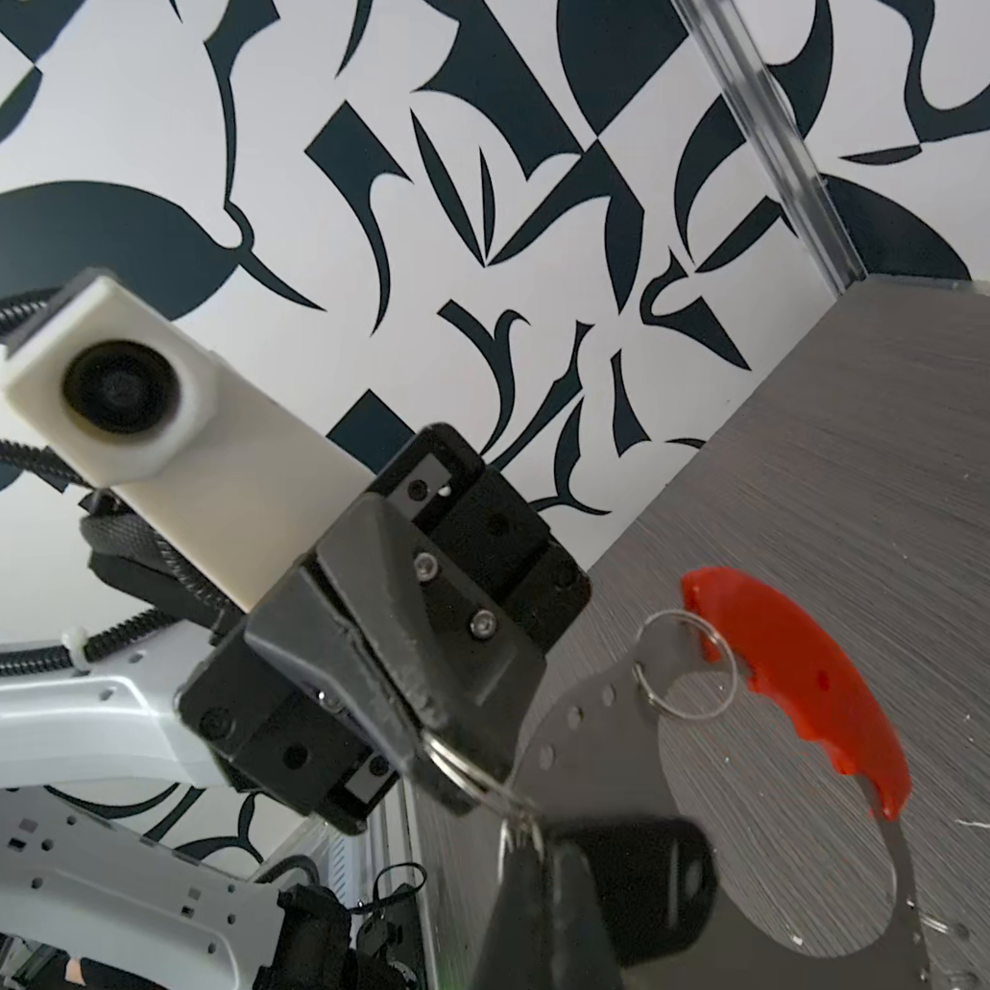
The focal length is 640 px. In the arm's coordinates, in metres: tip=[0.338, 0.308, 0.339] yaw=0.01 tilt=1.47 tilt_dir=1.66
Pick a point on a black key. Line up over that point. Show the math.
Black key: pixel (644, 881)
Where the gripper would land: (617, 925)
Error right in the image ≈ 0.006 m
Error up in the image ≈ 0.003 m
Image right, in the arm's axes = (cos(yaw), sin(yaw)) = (cos(0.01), sin(0.01)) = (1.000, 0.010)
Image up, in the arm's axes = (-sin(yaw), cos(yaw)) = (-0.010, 1.000)
Move = error right × image right + error up × image up = 0.006 × (1.000, 0.010) + 0.003 × (-0.010, 1.000) = (0.006, 0.003) m
Target = tip + move = (0.338, 0.308) + (0.006, 0.003) = (0.344, 0.311) m
Length of the move = √(0.006² + 0.003²) = 0.007 m
Lined up before the move (within 0.02 m)? 0.007 < 0.02, so yes
